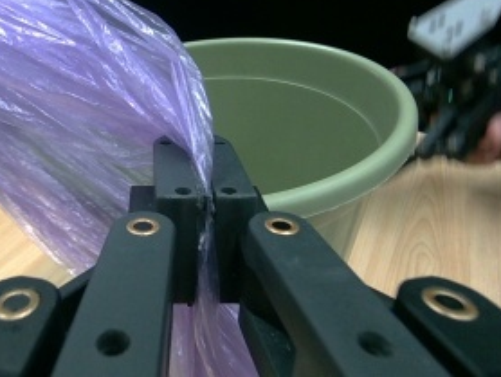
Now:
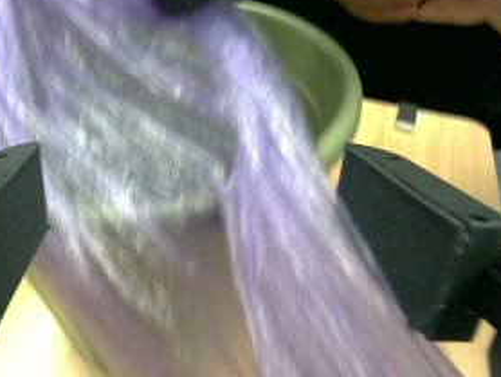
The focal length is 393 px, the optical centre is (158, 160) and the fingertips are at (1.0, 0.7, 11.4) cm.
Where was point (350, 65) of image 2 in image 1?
[404, 88]
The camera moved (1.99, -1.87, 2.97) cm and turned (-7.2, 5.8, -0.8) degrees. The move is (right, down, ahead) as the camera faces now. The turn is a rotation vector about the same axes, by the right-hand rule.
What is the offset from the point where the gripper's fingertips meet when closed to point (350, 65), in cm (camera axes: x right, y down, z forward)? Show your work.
Match in image 1: (404, 88)
Lens distortion: small
Corrected for the turn = (404, 88) rotated by (7.2, -5.8, 0.8) degrees = (359, 44)
Shift in y = 44 − 65 = -21 px
Pixels from centre = 44 − 160 = -116 px
Depth = (focal length × move down − pixels from centre × move ahead) / shift = (393 × (-1.87) − (-116) × 2.97) / (-21) = (-734.91 − (-344.52)) / (-21) = -390.39 / (-21) = 18.6 cm
Right of the camera = (x − centre x) × depth / focal length = (350 − 158) × 18.6 / 393 = 9.1 cm
Down from the camera = (y − centre y) × depth / focal length = (65 − 160) × 18.6 / 393 = -4.5 cm
From the fingertips = (right, down, depth) − fingertips = (9.1, -4.5, 18.6) − (1.0, 0.7, 11.4) = (8.1, -5.2, 7.2) cm
Would the fingertips close on that exact spot? no
